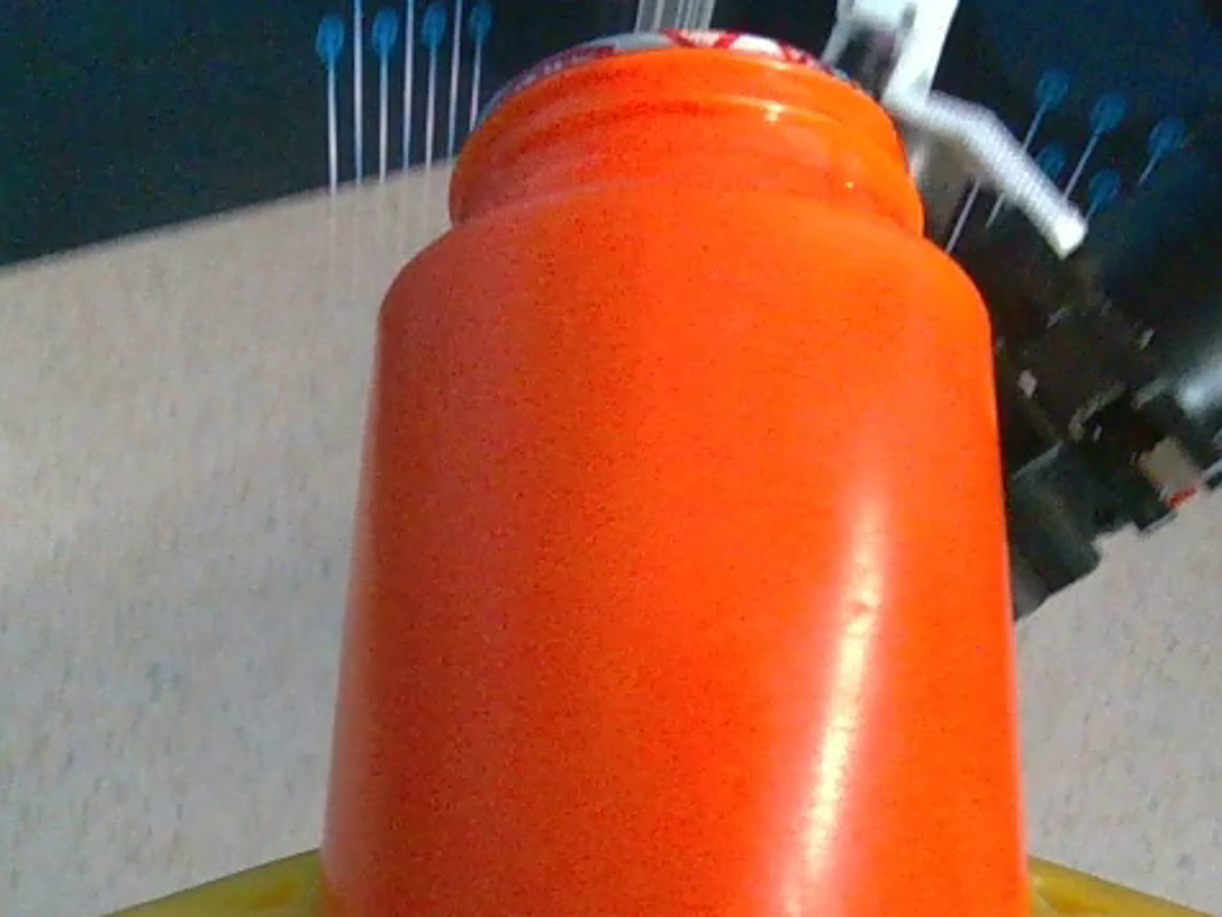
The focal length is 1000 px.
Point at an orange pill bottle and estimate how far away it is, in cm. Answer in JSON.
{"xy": [673, 568], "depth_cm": 5.8}
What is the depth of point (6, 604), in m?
0.335
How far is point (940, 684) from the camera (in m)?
0.062
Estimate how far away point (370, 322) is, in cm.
50.0
